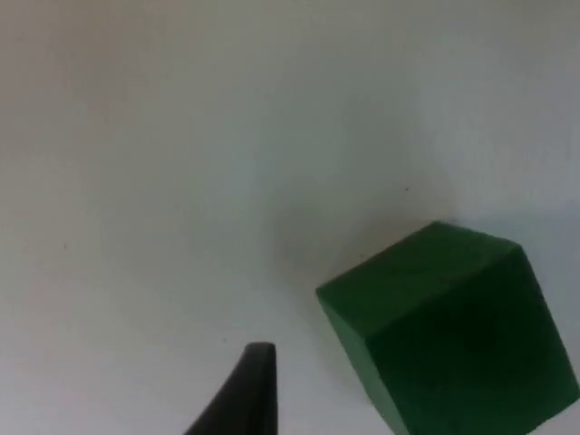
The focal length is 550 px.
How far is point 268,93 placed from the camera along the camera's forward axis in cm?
17.4

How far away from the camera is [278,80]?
174mm

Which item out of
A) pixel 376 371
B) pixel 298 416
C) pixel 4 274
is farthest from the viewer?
pixel 298 416

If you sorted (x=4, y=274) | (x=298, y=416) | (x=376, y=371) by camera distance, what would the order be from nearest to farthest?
(x=376, y=371) → (x=4, y=274) → (x=298, y=416)

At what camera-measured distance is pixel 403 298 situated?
0.489 feet

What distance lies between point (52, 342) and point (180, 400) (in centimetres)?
4.3

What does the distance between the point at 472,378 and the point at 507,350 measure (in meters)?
0.012

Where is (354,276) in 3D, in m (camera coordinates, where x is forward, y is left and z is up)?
(0.180, -0.020, -0.016)

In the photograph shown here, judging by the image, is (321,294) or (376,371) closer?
(376,371)

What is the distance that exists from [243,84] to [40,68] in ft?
0.190

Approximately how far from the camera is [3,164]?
0.160 meters

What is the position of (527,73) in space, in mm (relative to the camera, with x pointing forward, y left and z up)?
(192, -80, 53)

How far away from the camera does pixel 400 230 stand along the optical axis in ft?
0.620

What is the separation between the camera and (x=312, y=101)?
177mm

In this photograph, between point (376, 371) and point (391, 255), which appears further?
point (391, 255)

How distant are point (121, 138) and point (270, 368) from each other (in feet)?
0.309

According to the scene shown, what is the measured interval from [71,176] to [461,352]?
12.0 cm

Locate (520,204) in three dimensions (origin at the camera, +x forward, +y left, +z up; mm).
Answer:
(197, -80, 8)

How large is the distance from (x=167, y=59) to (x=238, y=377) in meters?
0.106

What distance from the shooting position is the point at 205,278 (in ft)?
0.579

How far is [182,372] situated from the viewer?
0.179m

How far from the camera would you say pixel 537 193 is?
198 mm
